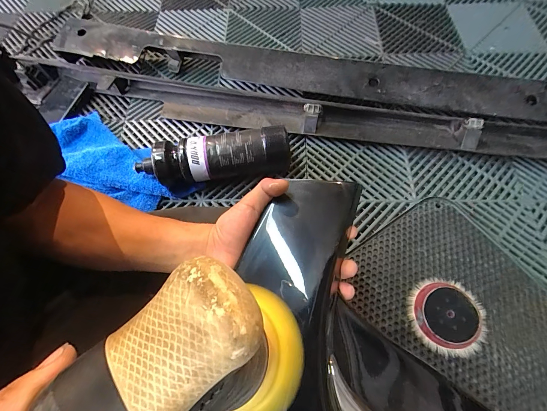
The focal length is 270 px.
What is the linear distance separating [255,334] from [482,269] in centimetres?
45.4

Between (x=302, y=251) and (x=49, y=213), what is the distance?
0.279 metres

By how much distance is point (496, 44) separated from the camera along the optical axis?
65.3cm

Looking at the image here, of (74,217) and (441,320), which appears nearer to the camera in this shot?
(74,217)

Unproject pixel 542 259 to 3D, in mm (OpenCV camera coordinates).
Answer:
(448, 90, 451)

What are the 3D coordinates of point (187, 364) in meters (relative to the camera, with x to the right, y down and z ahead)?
(-0.041, 0.075, 0.127)

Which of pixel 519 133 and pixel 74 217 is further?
pixel 519 133

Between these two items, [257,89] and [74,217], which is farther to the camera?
[257,89]

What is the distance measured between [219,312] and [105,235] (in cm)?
23.6

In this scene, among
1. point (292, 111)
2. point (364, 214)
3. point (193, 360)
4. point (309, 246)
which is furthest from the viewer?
point (292, 111)

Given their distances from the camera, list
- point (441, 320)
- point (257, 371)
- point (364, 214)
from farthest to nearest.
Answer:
point (364, 214) > point (441, 320) > point (257, 371)

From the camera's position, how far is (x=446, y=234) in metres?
0.456

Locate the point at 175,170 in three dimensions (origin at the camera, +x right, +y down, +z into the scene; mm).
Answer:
(-172, -62, 477)

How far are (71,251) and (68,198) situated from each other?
2.43 inches

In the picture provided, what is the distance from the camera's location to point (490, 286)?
0.421 metres

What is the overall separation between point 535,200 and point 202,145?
607mm

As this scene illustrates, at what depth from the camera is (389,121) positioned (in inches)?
21.82

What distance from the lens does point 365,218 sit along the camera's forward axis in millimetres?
488

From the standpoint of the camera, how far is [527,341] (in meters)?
0.388

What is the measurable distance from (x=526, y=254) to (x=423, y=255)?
0.181 meters

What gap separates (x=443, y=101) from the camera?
21.38 inches

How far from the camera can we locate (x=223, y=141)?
0.463 metres

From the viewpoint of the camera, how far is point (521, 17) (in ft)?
2.234
